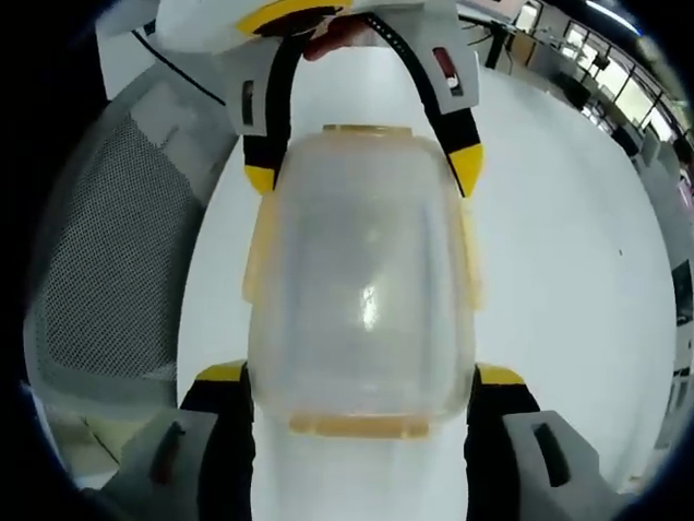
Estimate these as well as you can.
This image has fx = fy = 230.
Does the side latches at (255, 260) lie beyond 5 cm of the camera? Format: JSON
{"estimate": true}
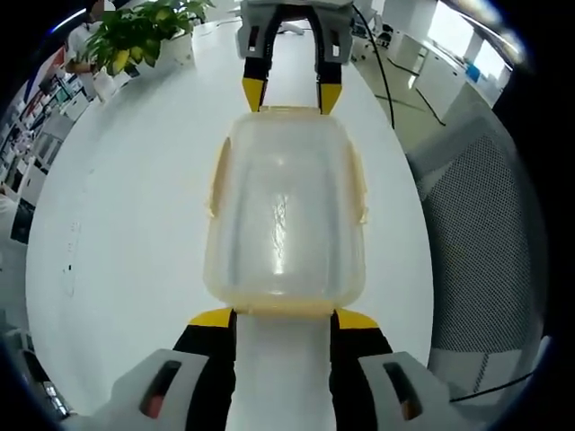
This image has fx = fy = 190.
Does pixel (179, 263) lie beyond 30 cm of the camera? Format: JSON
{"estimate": false}
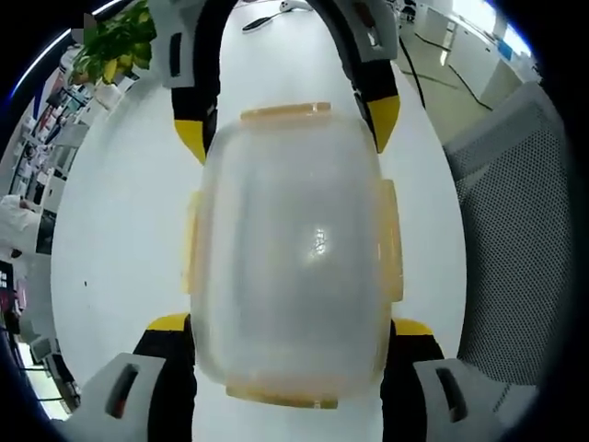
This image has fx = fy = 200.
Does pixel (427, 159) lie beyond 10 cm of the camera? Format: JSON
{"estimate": true}
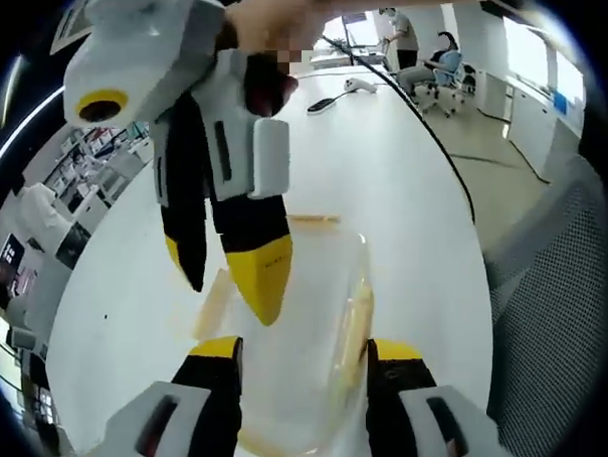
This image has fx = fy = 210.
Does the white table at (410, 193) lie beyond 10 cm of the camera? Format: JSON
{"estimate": true}
